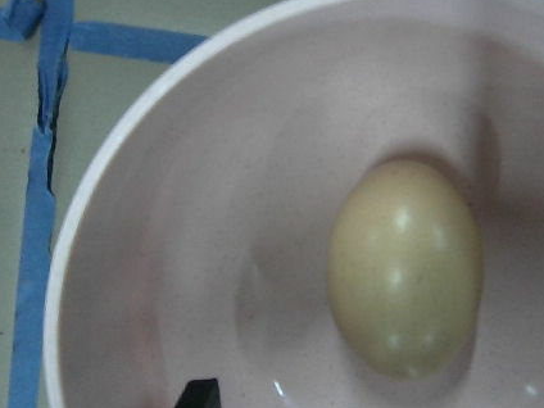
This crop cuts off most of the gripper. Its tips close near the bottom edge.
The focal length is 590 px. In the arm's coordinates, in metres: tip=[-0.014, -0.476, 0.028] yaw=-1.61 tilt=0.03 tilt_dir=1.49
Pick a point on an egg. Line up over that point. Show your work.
Egg: at (406, 267)
Spot straight below the gripper: (393, 349)
Gap right in the image ≈ 0.002 m
Gap up in the image ≈ 0.036 m
Image right, in the arm's axes = (cos(yaw), sin(yaw)) = (cos(-1.61), sin(-1.61)) = (-0.039, -0.999)
Image up, in the arm's axes = (-sin(yaw), cos(yaw)) = (0.999, -0.039)
Move = gap right × image right + gap up × image up = 0.002 × (-0.039, -0.999) + 0.036 × (0.999, -0.039) = (0.036, -0.003) m
Target = tip + move = (-0.014, -0.476) + (0.036, -0.003) = (0.022, -0.479) m
Distance to move = √(0.036² + (-0.003)²) = 0.036 m
Lined up before the move (within 0.02 m)? 0.036 ≥ 0.02, so no
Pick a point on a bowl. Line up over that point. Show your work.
Bowl: at (104, 243)
Spot straight below the gripper: (393, 349)
Gap right in the image ≈ -0.065 m
Gap up in the image ≈ 0.047 m
Image right, in the arm's axes = (cos(yaw), sin(yaw)) = (cos(-1.61), sin(-1.61)) = (-0.039, -0.999)
Image up, in the arm's axes = (-sin(yaw), cos(yaw)) = (0.999, -0.039)
Move = gap right × image right + gap up × image up = -0.065 × (-0.039, -0.999) + 0.047 × (0.999, -0.039) = (0.049, 0.063) m
Target = tip + move = (-0.014, -0.476) + (0.049, 0.063) = (0.035, -0.413) m
Distance to move = √(0.049² + 0.063²) = 0.080 m
Lined up before the move (within 0.02 m)? 0.080 ≥ 0.02, so no
